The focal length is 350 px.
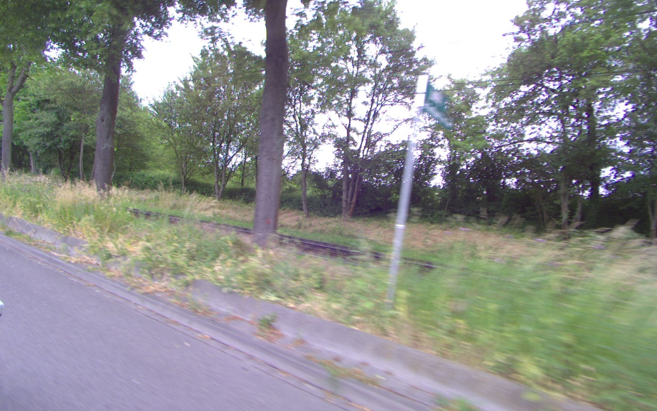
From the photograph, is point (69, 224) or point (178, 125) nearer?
point (69, 224)

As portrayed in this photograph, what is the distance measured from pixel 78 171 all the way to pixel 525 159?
44940 millimetres

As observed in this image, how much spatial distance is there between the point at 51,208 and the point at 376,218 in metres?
17.8

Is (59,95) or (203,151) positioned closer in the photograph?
(203,151)

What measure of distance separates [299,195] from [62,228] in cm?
1851

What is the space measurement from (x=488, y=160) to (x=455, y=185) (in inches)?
88.9

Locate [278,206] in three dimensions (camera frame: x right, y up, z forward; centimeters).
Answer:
(-114, -2, 779)

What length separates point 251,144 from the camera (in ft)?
78.7

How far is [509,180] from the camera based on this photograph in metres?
21.0

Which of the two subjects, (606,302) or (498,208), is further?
(498,208)

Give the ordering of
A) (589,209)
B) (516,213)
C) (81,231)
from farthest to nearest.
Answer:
(516,213) > (589,209) > (81,231)

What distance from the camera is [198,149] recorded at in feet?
93.5

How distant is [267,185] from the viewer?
7.69 meters

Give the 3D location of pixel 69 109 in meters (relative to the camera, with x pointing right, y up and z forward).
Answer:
(-25.65, 9.14, 34.38)

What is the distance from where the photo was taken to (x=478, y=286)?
4.34m

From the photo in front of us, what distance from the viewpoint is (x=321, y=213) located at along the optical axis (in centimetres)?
2454

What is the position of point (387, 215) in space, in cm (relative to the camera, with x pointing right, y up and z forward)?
(397, -64, 2308)

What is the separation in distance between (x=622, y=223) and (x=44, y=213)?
24160 mm

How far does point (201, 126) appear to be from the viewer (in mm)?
29137

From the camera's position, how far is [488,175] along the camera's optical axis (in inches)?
828

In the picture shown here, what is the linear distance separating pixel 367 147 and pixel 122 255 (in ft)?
61.5

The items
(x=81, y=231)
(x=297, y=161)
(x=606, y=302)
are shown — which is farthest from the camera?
(x=297, y=161)

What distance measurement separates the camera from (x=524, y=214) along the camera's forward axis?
64.7 ft
